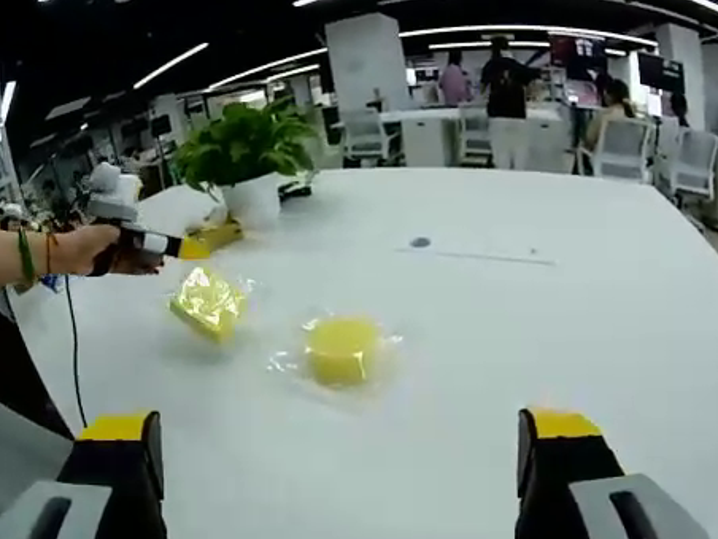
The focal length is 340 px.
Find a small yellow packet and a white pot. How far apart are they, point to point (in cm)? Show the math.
Small yellow packet: at (207, 304), depth ≈ 41.7 cm
White pot: at (253, 201), depth ≈ 80.2 cm
Gap in the image plane ≈ 21.7 cm
Depth gap = 80.2 - 41.7 = 38.5 cm
Total distance = √(gap in the image plane² + depth gap²) = √(21.7² + 38.5²) = 44.2 cm
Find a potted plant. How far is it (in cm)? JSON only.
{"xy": [235, 155], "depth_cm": 67.0}
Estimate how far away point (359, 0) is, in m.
4.093
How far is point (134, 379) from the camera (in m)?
0.400
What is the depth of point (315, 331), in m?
0.387
